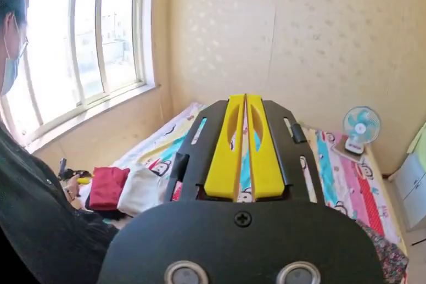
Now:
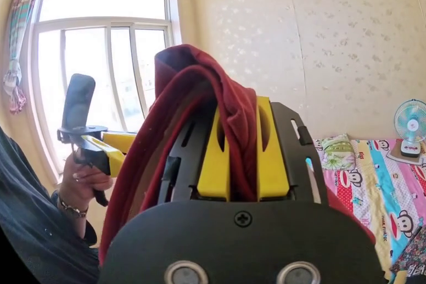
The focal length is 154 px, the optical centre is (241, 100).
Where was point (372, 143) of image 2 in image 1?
[320, 133]
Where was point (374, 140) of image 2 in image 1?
[322, 132]
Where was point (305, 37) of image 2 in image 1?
[279, 22]
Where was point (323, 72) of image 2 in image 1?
[288, 60]
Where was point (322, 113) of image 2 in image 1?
[279, 98]
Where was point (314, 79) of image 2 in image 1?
[278, 64]
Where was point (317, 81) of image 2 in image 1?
[280, 67]
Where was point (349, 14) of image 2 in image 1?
[330, 12]
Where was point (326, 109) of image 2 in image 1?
[284, 94]
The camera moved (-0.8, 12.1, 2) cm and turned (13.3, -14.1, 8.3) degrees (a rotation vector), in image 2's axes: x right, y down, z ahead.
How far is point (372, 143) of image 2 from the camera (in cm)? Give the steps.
Same point in image 1: (320, 133)
Lens distortion: too large to triangulate
Depth by eye ≈ 122.9 cm
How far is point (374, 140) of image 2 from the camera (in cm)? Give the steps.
Same point in image 1: (322, 132)
Lens distortion: too large to triangulate
Depth by eye ≈ 124.5 cm
